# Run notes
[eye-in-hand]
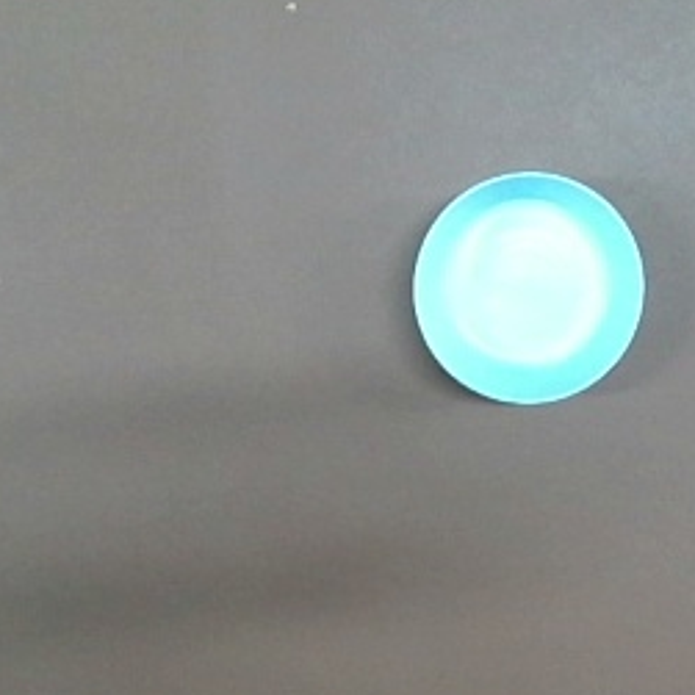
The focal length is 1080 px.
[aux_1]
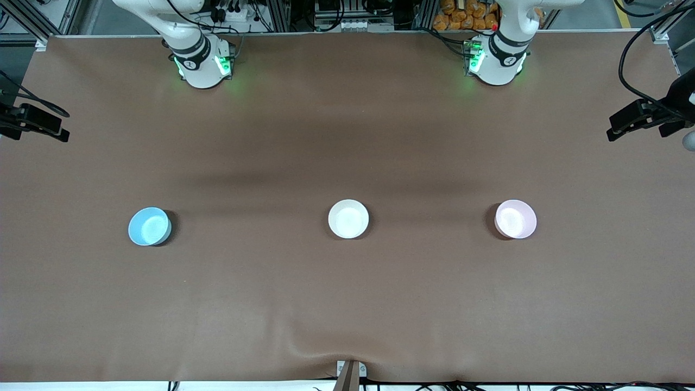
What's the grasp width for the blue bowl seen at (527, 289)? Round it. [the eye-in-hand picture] ~0.12 meters
